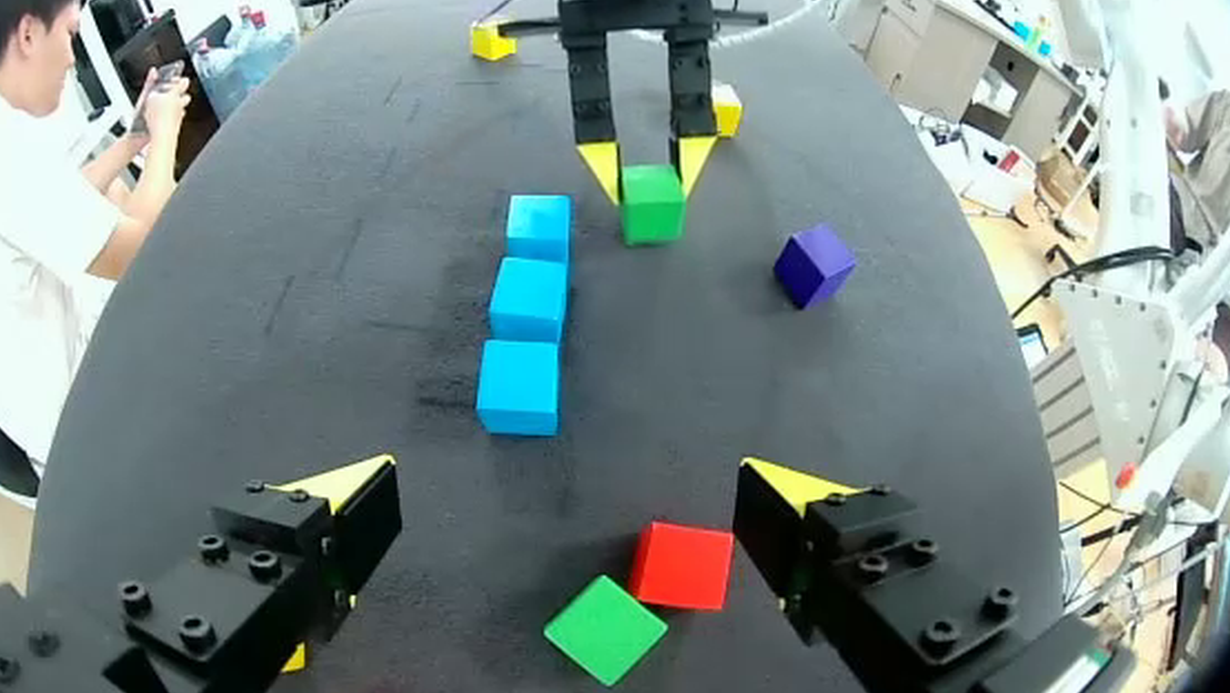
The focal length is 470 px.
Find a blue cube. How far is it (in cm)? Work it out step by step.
Position in the image: (516, 405)
Edges: (478, 387), (558, 387)
Size in pixels = 558 - 478 = 80 px
Actual size ~ 3.1 cm
Distance from the camera = focal length * actual size / size in pixels = 470 * 3.1 / 80 = 18.2 cm
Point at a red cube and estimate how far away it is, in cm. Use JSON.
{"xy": [680, 563], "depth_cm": 13.9}
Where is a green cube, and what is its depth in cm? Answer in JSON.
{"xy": [605, 629], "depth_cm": 12.6}
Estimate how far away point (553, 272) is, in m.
0.210
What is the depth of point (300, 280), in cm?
24.1
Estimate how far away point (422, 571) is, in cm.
15.9
